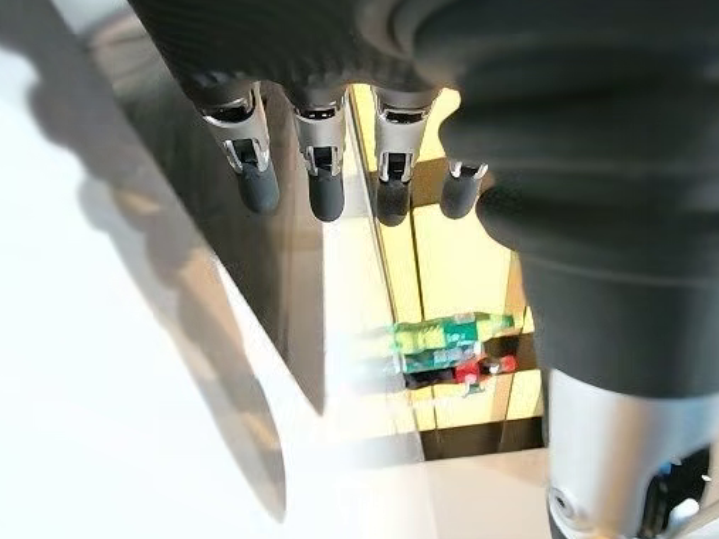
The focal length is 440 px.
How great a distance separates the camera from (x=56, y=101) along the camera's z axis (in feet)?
0.271

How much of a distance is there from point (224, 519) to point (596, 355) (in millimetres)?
90

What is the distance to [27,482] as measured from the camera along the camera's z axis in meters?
0.057

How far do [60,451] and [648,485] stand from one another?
94 millimetres

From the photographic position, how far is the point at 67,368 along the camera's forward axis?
2.69 inches

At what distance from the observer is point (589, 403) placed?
71 mm

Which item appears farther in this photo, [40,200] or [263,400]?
[263,400]

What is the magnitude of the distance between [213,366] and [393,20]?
87 mm

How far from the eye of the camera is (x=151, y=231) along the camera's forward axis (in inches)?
4.01

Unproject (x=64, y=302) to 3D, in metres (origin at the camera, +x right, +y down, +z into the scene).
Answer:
(-0.048, 0.006, 0.071)

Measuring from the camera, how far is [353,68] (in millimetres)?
84

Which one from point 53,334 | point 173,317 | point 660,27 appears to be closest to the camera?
point 660,27

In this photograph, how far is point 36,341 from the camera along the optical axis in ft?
0.211

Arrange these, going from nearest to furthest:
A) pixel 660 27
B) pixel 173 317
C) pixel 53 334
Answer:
pixel 660 27, pixel 53 334, pixel 173 317

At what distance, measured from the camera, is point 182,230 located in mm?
117

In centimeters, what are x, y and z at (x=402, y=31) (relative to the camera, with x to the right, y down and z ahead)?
(0.6, -3.3, 6.6)

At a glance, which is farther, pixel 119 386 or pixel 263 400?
pixel 263 400

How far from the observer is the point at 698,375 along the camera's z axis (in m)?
0.061

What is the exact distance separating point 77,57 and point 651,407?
0.123 metres

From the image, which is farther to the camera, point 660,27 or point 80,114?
point 80,114

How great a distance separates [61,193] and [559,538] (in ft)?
0.388

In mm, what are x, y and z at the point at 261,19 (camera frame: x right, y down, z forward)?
(-16, -40, 75)

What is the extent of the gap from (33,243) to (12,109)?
22 mm
